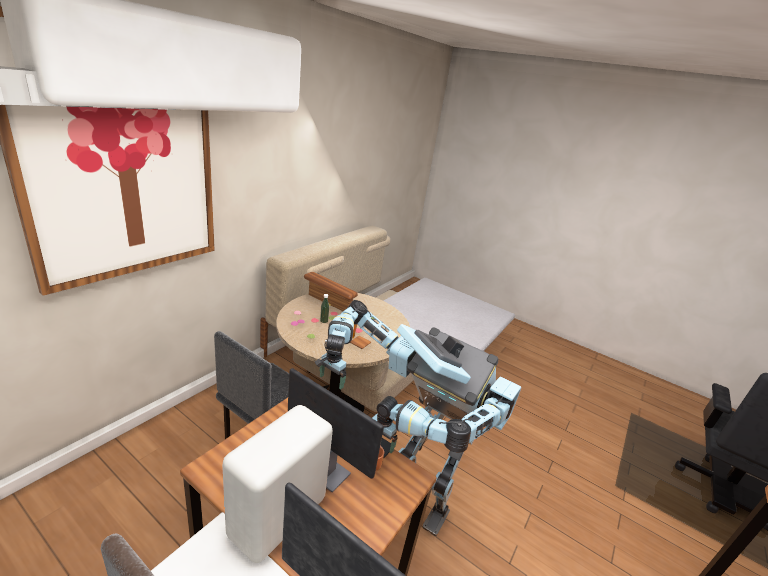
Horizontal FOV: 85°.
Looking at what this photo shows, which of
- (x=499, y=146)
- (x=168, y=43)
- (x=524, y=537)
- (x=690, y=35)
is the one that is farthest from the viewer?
(x=499, y=146)

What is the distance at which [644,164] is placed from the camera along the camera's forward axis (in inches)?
144.69

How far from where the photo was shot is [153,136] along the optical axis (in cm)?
212.7

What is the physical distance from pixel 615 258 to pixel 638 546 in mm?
2499

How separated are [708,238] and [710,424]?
1655 mm

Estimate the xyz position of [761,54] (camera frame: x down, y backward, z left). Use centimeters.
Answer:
(-119.8, -214.4, -193.7)

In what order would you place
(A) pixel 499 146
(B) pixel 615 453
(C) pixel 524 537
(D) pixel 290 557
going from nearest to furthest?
(D) pixel 290 557 < (C) pixel 524 537 < (B) pixel 615 453 < (A) pixel 499 146

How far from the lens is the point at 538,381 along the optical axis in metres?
3.792

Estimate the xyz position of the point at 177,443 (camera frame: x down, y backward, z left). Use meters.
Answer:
(0.992, -2.665, 1.317)

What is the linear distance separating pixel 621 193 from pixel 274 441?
3.803 m

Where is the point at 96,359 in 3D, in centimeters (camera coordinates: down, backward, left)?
(41.1, -240.3, 165.3)

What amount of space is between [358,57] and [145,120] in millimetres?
1805

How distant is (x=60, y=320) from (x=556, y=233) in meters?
4.100

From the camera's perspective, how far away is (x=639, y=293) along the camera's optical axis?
13.134 feet

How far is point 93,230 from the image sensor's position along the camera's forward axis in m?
2.058

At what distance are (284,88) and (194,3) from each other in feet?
1.923

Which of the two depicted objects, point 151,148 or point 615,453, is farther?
point 615,453

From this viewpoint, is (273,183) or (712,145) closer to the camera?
(273,183)

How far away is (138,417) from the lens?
106.97 inches

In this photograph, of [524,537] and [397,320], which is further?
[397,320]

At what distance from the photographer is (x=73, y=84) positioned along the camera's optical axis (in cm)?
150.8

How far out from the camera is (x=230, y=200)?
9.042 feet

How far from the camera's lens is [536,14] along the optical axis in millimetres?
2029
